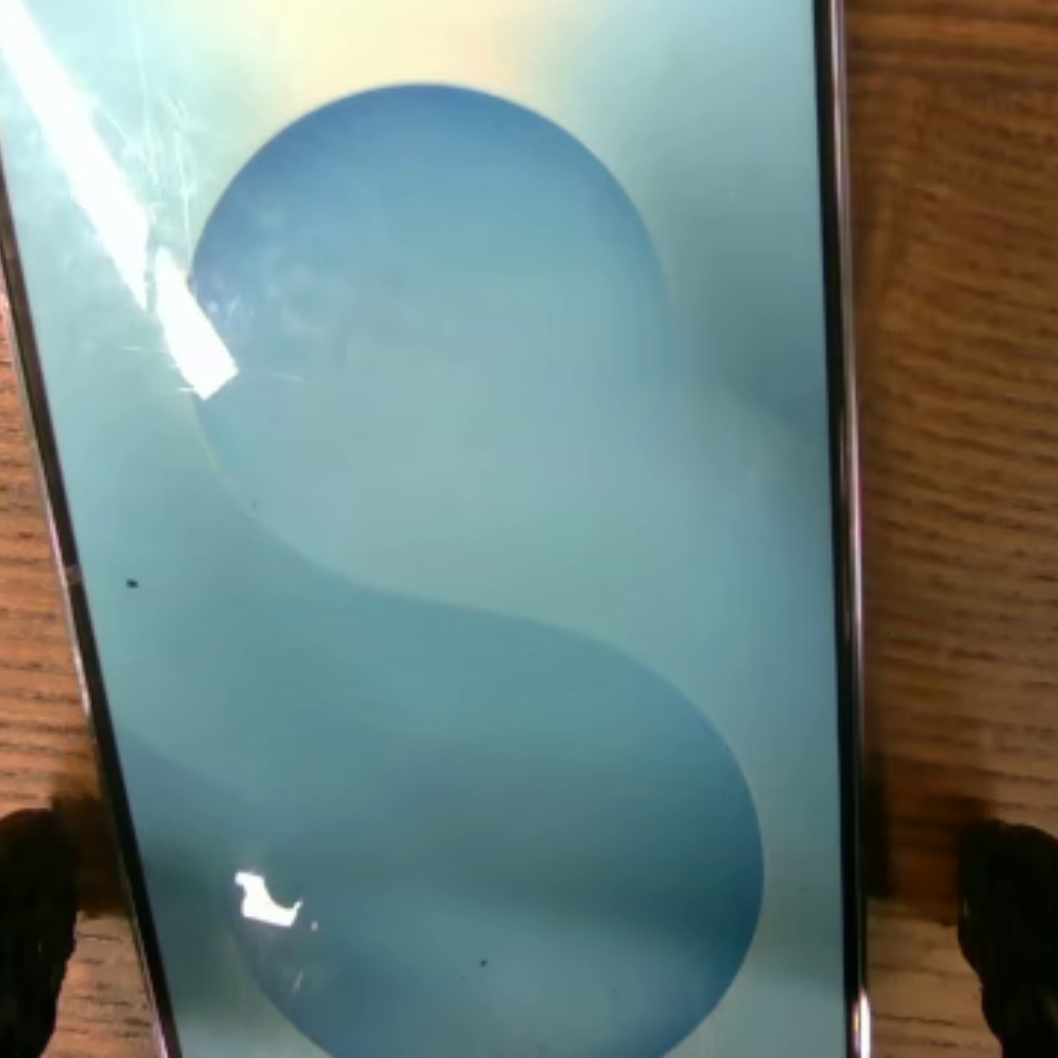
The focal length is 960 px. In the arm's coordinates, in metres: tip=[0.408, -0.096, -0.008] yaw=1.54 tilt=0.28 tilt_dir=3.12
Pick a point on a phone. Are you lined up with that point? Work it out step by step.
Phone: at (445, 504)
Spot straight below the gripper: (527, 869)
Error right in the picture ≈ -0.008 m
Error up in the picture ≈ 0.037 m
Picture right, in the arm's axes = (cos(yaw), sin(yaw)) = (cos(1.54), sin(1.54)) = (0.031, 1.000)
Picture up, in the arm's axes = (-sin(yaw), cos(yaw)) = (-1.000, 0.031)
Move = error right · picture right + error up · picture up = -0.008 · (0.031, 1.000) + 0.037 · (-1.000, 0.031) = (-0.037, -0.007) m
New position = tip + move = (0.408, -0.096) + (-0.037, -0.007) = (0.371, -0.103) m
Distance to move = √((-0.037)² + (-0.007)²) = 0.038 m
Lined up (within 0.02 m)? 0.038 ≥ 0.02, so no
